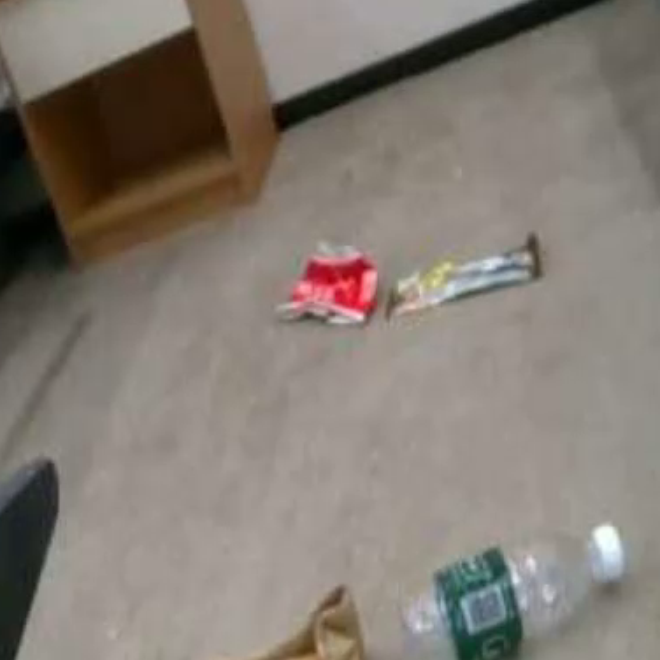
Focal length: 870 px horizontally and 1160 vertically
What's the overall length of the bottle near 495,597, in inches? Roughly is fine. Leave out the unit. 7
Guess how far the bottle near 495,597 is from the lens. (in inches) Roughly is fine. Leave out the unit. 26
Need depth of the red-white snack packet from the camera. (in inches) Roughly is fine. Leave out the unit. 49
